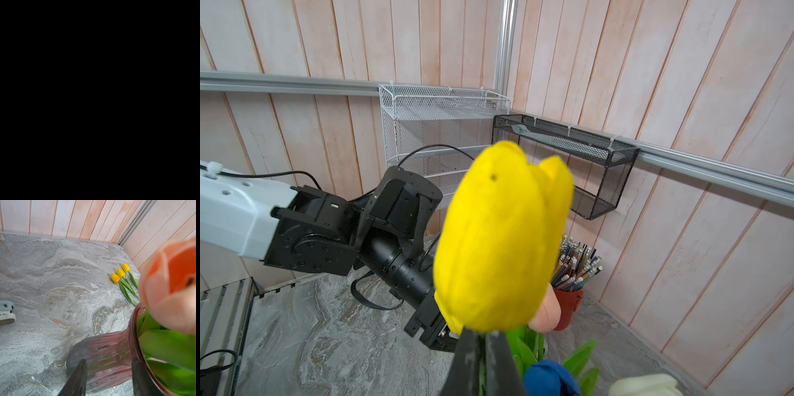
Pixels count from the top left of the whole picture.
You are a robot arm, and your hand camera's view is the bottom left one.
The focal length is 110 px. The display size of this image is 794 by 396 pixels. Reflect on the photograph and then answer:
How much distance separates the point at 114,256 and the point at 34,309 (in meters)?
0.475

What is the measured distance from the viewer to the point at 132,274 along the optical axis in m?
0.614

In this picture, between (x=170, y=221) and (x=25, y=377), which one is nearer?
(x=25, y=377)

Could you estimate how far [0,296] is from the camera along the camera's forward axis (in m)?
0.259

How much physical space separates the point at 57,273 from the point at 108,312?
0.666 feet

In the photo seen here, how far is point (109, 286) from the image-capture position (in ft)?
1.497

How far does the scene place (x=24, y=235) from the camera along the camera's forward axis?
1.241ft

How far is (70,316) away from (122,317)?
19.6 centimetres

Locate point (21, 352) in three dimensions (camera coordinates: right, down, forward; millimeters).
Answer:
(-146, 99, 229)

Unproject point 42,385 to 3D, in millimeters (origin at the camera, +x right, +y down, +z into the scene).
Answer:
(-103, 156, 217)

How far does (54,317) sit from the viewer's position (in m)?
0.290

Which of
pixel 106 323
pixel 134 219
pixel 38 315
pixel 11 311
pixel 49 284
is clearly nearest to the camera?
pixel 11 311

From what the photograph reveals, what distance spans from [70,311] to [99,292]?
0.136 meters

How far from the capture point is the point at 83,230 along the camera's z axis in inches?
19.61

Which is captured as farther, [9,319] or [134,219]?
[134,219]

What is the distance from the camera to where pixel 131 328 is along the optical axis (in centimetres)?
10.7

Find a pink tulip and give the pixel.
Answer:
(193, 285)

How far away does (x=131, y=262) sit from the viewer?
67.8 centimetres
